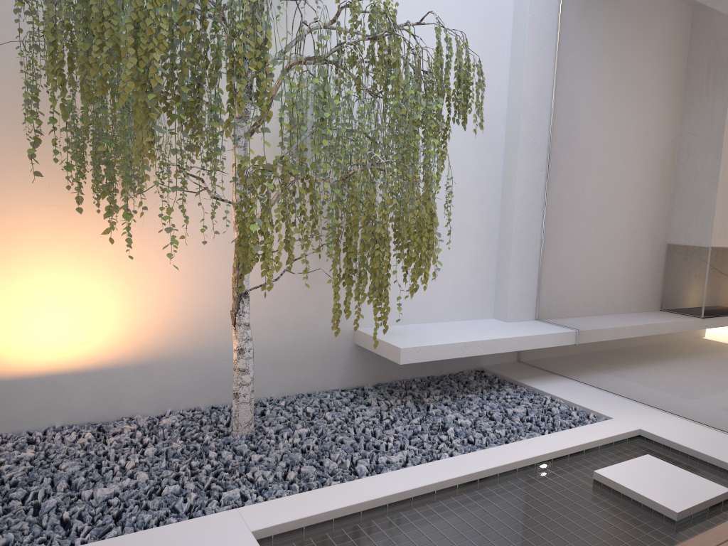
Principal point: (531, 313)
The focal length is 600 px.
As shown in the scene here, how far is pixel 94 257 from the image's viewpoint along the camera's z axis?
3127 mm

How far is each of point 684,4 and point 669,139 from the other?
80cm

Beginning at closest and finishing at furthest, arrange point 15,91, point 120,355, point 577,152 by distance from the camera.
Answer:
point 15,91
point 120,355
point 577,152

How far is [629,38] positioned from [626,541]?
320 cm

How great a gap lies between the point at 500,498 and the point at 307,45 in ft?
9.54

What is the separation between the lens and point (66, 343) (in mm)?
3109

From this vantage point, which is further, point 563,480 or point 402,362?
point 402,362

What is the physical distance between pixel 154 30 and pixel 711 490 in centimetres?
276

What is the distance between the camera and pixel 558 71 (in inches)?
179

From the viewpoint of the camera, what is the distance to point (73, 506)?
2.36 meters

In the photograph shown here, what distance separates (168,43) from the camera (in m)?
1.88

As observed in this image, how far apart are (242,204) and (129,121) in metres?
0.47

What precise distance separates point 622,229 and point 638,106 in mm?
806

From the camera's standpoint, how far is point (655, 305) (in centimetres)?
391

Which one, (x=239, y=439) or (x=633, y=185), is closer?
(x=239, y=439)

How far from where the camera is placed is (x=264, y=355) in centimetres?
375

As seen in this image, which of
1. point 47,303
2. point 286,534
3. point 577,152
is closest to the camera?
point 286,534

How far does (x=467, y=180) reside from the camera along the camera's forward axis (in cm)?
447

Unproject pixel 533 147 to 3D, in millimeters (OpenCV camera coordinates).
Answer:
(-15, -1269, 4573)

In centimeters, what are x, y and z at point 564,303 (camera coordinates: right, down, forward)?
(25, -8, 459)

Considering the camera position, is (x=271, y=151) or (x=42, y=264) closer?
(x=42, y=264)

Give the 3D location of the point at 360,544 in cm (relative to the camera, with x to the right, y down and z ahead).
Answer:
(-63, 86, 223)

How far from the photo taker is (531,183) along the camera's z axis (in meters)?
4.61
